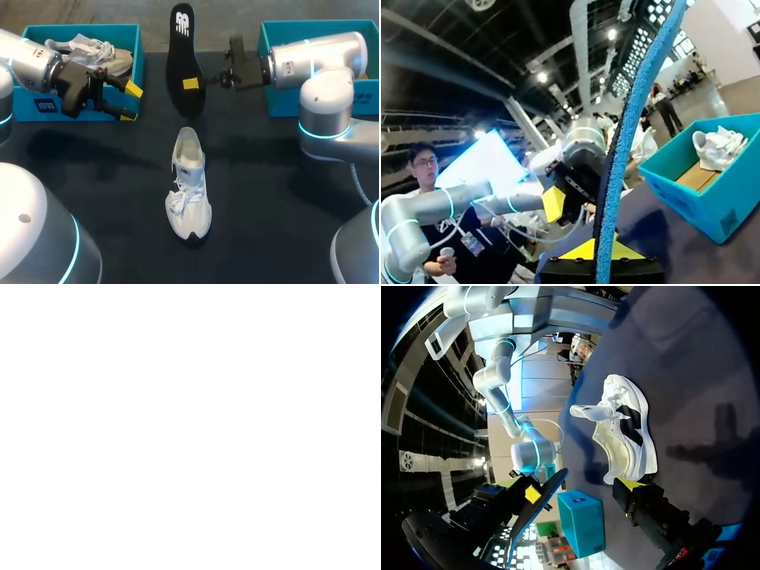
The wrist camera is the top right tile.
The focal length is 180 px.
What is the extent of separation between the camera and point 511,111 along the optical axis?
6881mm

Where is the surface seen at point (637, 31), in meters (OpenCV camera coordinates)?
(2.469, -4.713, 6.275)

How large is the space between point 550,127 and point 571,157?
24.071 ft

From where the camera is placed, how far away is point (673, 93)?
6.16m

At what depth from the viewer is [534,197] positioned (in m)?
0.49

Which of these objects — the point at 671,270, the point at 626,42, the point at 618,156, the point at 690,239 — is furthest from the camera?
the point at 626,42

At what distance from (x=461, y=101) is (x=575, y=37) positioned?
4279 mm

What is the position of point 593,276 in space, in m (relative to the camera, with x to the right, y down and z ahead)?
(0.008, 0.057, 0.063)

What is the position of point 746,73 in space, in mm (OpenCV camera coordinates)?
(4534, -2210, 3001)

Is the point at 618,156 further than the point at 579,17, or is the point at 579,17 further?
the point at 579,17

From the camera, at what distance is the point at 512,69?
5865mm

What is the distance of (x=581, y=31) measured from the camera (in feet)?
17.77

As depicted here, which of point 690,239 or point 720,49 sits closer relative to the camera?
point 690,239

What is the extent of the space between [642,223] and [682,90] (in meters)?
7.00

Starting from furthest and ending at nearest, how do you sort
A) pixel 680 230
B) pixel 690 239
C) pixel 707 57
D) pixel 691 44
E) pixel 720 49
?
1. pixel 691 44
2. pixel 707 57
3. pixel 720 49
4. pixel 680 230
5. pixel 690 239

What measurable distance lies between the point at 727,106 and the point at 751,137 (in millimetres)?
3647

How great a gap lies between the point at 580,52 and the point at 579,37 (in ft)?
2.64

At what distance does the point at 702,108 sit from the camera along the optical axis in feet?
12.11

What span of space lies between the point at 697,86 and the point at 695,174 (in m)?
6.78

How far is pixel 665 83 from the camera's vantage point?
635.2cm

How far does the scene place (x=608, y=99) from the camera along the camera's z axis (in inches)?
280.66

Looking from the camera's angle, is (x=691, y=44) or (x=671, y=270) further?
(x=691, y=44)

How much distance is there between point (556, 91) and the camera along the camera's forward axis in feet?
24.76
